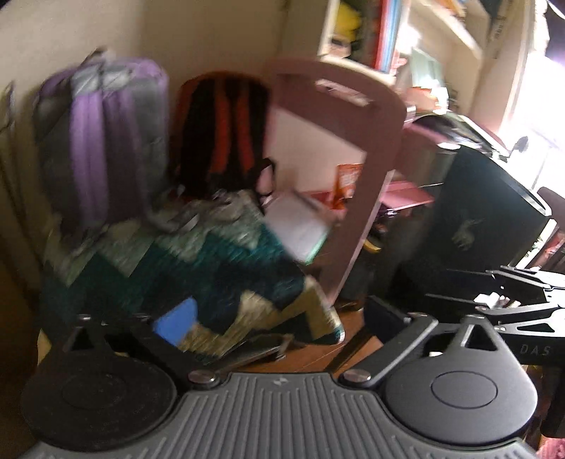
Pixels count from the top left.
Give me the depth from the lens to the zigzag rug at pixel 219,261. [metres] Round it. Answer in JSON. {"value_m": 0.56}
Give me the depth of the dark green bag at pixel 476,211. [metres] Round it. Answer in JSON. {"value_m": 0.35}
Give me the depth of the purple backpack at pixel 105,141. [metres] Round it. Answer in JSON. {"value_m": 0.39}
